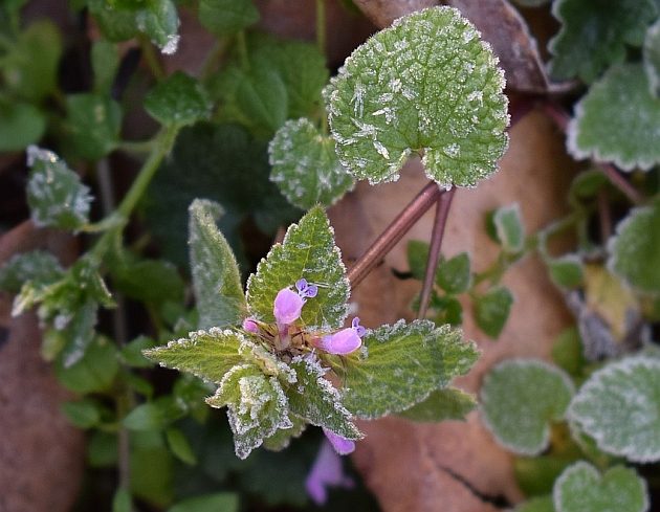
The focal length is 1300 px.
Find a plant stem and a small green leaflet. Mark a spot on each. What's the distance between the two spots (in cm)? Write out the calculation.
Plant stem: pixel (435, 249), depth: about 17.7 cm
Small green leaflet: pixel (421, 102), depth: about 16.2 cm
Gap in the image plane: about 1.9 cm
Depth gap = 17.7 - 16.2 = 1.5 cm
Straight-line distance = sqrt(gap in the image plane^2 + depth gap^2) = sqrt(1.9^2 + 1.5^2) = 2.4 cm
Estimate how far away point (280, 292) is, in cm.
15.3
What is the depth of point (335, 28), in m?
0.203
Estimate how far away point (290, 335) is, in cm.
16.0
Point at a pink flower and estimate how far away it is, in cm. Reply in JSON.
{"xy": [344, 339], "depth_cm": 15.3}
